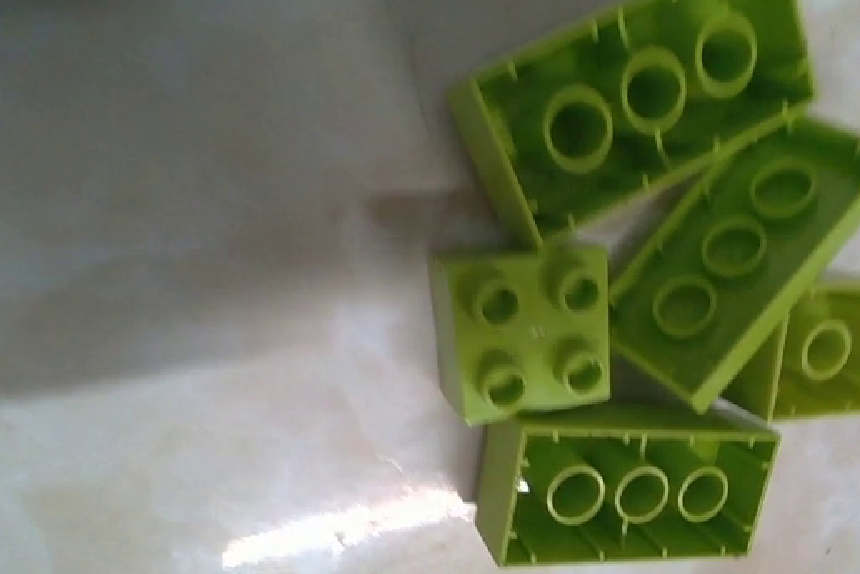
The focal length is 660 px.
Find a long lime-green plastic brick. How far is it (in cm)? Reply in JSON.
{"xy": [620, 104], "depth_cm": 11.6}
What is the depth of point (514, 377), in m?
0.127
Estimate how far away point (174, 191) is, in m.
0.118
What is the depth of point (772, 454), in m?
0.148
